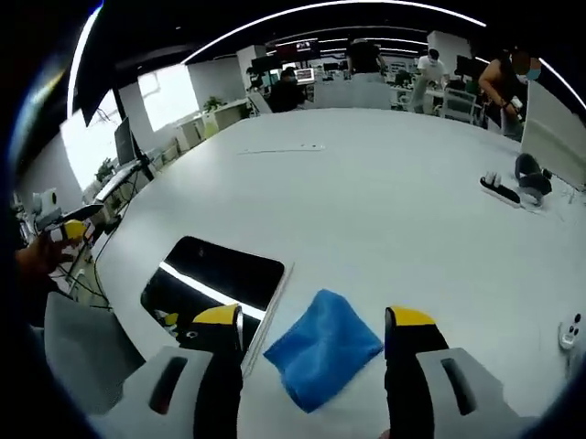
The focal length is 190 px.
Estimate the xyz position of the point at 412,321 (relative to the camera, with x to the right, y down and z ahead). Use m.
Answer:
(0.055, 0.050, 0.077)

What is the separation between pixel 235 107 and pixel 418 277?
4518 millimetres

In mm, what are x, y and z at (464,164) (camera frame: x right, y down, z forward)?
(427, -156, 359)

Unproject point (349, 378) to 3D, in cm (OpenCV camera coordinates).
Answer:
(4.1, 13.8, 12.7)

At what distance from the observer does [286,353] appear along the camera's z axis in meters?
0.155

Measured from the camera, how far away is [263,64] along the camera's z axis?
267.9 cm

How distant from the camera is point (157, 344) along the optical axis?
6.50 inches

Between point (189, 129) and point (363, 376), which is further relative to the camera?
point (189, 129)

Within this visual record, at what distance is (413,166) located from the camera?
0.370 metres

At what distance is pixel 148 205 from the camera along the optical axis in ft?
1.515

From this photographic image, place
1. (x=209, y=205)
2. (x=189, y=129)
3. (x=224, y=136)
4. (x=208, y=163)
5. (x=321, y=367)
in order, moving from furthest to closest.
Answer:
(x=189, y=129), (x=224, y=136), (x=208, y=163), (x=209, y=205), (x=321, y=367)

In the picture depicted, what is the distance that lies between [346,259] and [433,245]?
12.8cm

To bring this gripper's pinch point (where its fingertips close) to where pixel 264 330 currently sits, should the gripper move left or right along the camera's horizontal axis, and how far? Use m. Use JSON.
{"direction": "left", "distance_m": 0.053}

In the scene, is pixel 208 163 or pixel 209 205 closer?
pixel 209 205

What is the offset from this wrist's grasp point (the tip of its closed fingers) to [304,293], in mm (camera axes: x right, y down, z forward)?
(-10, 25, 83)

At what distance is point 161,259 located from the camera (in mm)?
283

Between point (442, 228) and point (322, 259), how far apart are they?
192mm

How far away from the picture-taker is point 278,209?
0.327 m

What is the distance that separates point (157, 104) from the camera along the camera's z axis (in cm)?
292.7

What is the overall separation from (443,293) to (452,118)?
2841mm

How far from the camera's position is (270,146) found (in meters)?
0.559

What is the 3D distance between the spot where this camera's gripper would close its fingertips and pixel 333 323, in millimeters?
55

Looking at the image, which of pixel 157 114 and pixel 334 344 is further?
pixel 157 114

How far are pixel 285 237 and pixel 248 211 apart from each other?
102 mm

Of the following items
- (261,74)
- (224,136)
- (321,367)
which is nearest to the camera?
(321,367)

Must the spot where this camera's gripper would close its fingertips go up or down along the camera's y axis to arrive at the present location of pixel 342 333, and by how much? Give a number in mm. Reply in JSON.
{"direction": "down", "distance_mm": 46}

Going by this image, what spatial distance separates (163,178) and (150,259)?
18.48 inches
